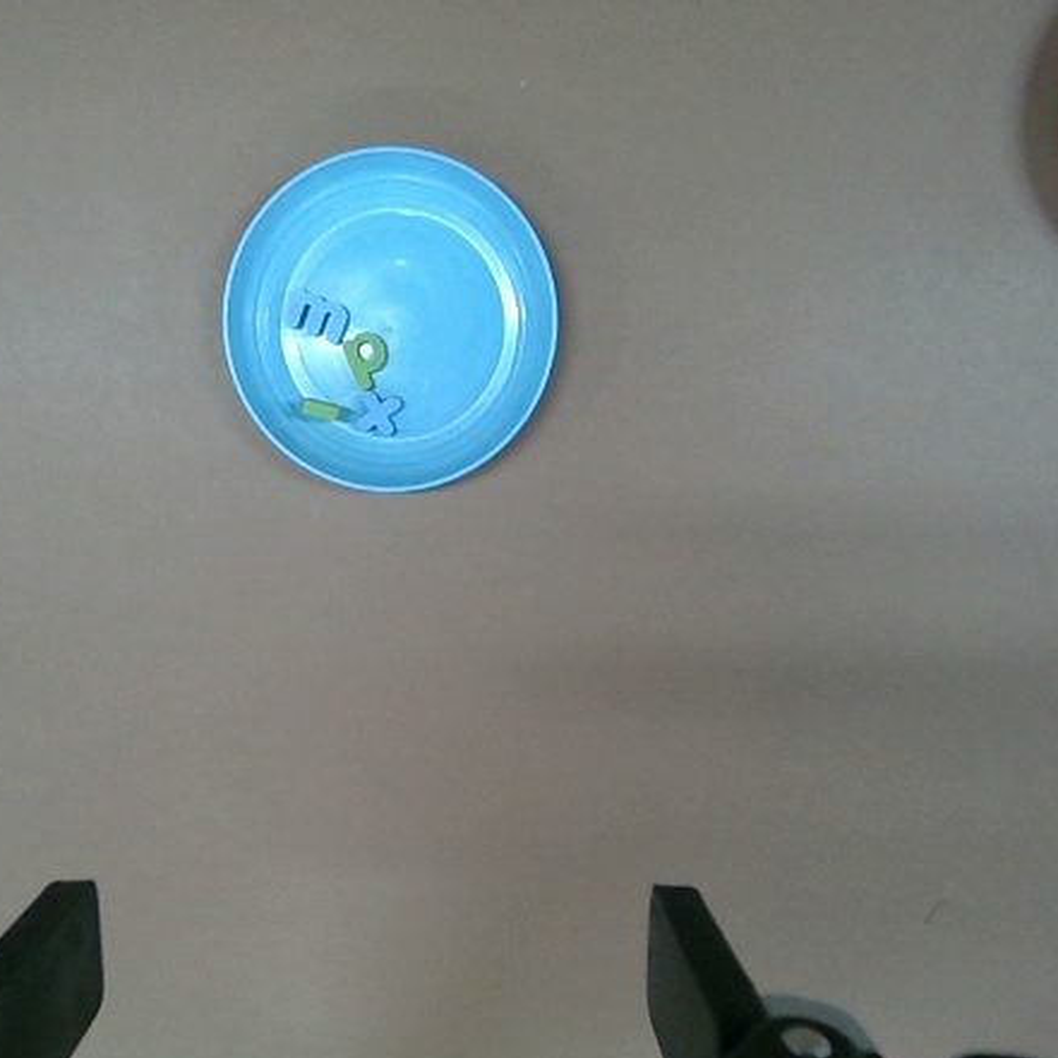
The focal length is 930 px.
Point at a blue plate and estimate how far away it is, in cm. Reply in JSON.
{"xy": [471, 238], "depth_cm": 55.2}
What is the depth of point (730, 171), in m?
0.55
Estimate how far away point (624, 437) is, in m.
0.58
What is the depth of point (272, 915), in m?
0.64
